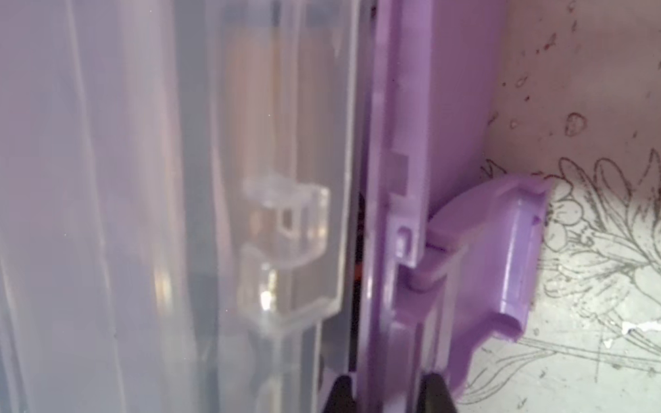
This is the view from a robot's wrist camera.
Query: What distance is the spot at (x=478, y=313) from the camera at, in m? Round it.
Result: The spot at (x=478, y=313) sits about 0.14 metres away.
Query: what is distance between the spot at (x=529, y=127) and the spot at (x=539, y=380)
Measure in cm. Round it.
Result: About 8 centimetres.
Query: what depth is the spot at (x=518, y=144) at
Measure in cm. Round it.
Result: 13 centimetres or so.
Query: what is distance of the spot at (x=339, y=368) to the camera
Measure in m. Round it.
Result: 0.12 metres.
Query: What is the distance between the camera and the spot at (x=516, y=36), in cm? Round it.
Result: That's 12 centimetres.
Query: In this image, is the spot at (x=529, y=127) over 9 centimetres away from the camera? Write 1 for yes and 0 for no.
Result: 1
